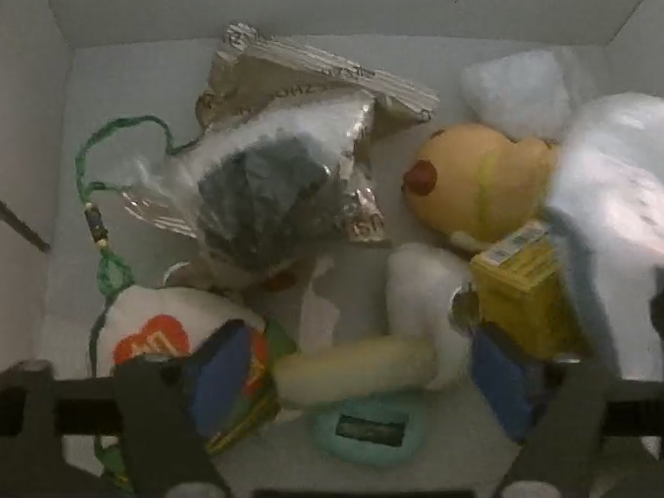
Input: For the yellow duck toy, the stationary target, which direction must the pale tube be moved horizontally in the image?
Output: right
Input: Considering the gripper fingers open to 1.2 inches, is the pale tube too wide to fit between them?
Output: no
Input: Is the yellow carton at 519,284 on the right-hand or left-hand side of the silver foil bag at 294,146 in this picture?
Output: right
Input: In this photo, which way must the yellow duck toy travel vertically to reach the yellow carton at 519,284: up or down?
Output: down
